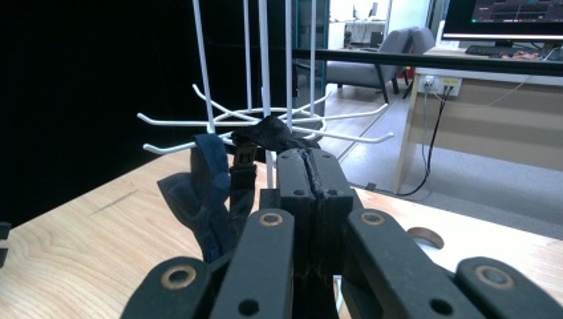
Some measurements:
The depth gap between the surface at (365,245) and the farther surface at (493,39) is 1416 mm.
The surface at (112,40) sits 1073 mm from the camera.
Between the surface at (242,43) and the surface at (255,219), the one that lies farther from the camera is the surface at (242,43).
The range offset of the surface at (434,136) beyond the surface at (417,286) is 1331 mm.
